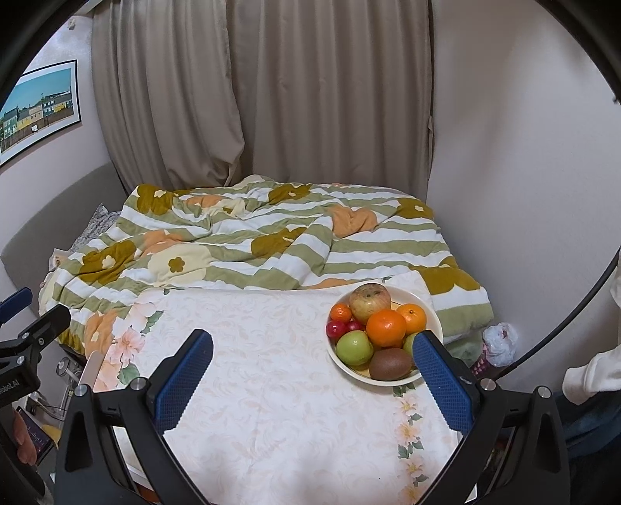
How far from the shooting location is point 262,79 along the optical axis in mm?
979

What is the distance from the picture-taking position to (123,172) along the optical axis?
120.8 centimetres

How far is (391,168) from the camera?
1.39 meters

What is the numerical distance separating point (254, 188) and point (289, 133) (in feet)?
1.35

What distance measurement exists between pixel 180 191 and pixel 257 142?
22.69 inches

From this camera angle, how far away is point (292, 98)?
111.0 cm

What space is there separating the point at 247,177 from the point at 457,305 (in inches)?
51.17

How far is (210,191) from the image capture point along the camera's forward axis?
127.7cm

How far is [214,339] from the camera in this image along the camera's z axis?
0.39m

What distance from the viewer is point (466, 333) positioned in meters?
0.53

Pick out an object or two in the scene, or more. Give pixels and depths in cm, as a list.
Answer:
- kiwi (391, 364): 29.4 cm
- cloth-covered table (272, 389): 32.1 cm
- striped floral quilt (253, 245): 85.4 cm
- plastic bag (499, 342): 58.8 cm
- brownish apple (369, 302): 36.2 cm
- green apple (354, 346): 31.6 cm

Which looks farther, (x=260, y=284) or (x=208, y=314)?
(x=260, y=284)

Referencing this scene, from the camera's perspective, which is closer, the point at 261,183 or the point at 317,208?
the point at 317,208

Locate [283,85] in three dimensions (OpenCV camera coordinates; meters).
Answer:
(-0.157, -1.017, 1.061)

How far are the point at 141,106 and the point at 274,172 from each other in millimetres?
1051

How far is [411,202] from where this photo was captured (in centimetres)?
111.3

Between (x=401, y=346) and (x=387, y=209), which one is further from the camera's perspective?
(x=387, y=209)

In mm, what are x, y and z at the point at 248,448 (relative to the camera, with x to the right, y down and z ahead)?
(-86, 251, 247)
